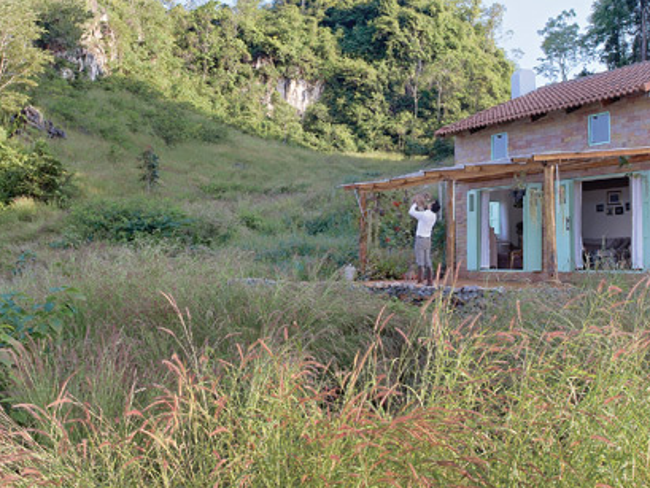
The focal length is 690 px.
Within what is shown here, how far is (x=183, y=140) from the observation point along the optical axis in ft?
139

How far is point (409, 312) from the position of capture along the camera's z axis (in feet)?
21.2

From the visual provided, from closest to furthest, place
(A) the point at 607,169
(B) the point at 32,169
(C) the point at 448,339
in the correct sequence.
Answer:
(C) the point at 448,339
(A) the point at 607,169
(B) the point at 32,169

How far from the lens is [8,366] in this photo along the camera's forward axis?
13.0ft

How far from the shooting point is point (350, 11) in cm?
6680

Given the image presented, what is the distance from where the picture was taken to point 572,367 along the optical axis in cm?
240

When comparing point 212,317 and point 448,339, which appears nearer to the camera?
point 448,339

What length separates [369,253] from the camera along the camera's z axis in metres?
15.6

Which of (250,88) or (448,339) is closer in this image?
(448,339)

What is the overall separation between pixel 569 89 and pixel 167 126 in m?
30.6

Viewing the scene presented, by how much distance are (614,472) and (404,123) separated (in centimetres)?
5681

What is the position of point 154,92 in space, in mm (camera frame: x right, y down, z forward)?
(-11614, -10374, 47053)

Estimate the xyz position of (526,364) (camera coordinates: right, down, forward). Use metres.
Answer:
(0.73, 0.43, 2.49)

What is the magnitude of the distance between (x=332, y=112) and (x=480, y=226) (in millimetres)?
44730

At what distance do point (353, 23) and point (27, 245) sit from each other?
53.0 metres

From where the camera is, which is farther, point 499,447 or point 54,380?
point 54,380

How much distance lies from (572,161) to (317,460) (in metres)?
12.1

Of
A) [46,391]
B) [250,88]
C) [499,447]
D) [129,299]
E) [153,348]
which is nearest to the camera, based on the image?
[499,447]

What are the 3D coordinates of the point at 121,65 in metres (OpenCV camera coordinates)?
(-14.28, -12.55, 48.27)

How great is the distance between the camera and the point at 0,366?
4.09 metres

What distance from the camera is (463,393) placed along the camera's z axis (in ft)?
8.89

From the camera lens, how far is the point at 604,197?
17.3 metres

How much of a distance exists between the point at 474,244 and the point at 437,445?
14956mm
